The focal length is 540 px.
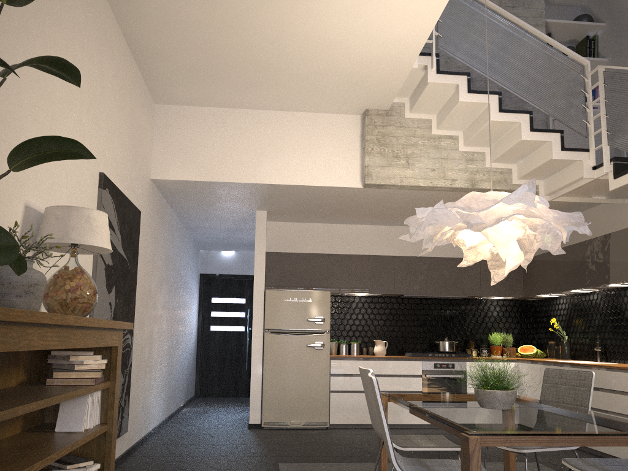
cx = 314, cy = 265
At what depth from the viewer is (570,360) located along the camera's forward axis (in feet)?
21.5

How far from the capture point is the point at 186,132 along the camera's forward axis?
5775 millimetres

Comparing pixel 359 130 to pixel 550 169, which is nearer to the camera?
pixel 550 169

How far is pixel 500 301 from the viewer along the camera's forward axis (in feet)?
25.5

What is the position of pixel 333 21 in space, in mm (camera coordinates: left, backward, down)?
(-150, -4223, -1899)

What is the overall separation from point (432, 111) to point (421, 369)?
10.5 feet

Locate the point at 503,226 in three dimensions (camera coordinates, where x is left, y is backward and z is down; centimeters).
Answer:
(-108, -310, -22)

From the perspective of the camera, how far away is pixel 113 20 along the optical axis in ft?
13.7

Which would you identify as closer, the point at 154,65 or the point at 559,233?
the point at 559,233

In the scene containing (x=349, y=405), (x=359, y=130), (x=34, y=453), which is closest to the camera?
(x=34, y=453)

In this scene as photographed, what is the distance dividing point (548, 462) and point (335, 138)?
12.6ft

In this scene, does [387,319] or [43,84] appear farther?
[387,319]

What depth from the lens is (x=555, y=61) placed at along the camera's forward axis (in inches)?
200

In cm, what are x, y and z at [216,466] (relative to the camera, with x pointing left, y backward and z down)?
(84, -466, 172)

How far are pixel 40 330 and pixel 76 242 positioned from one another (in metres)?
0.88

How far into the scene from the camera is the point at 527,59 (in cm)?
507

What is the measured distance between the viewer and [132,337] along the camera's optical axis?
16.3 feet

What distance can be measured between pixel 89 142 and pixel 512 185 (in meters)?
4.24

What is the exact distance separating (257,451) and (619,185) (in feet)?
13.4

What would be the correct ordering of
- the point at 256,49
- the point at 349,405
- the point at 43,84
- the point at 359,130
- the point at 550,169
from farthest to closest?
the point at 349,405 > the point at 359,130 > the point at 550,169 > the point at 256,49 > the point at 43,84

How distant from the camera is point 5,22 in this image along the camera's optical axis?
98.0 inches

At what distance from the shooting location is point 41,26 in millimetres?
2881

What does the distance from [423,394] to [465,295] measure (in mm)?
3740
